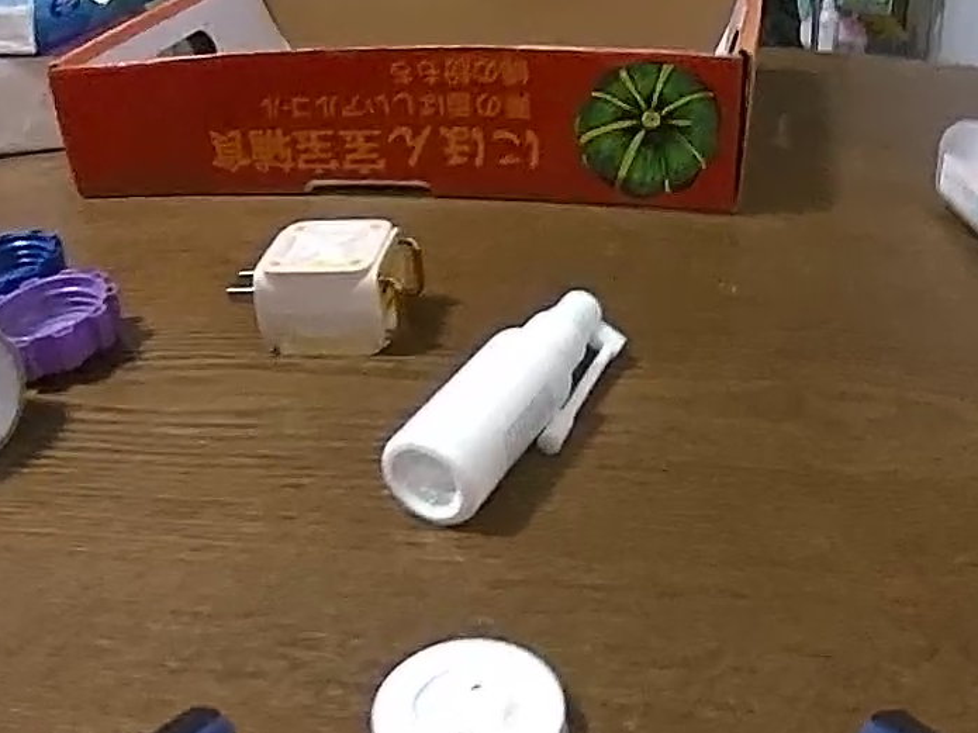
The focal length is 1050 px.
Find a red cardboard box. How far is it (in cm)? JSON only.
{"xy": [452, 79], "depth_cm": 41.4}
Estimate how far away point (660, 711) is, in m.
0.229
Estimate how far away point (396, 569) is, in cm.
26.6
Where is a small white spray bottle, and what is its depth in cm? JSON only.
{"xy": [531, 377], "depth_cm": 29.1}
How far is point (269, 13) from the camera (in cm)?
63.0
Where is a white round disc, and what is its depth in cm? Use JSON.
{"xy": [467, 726], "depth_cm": 21.4}
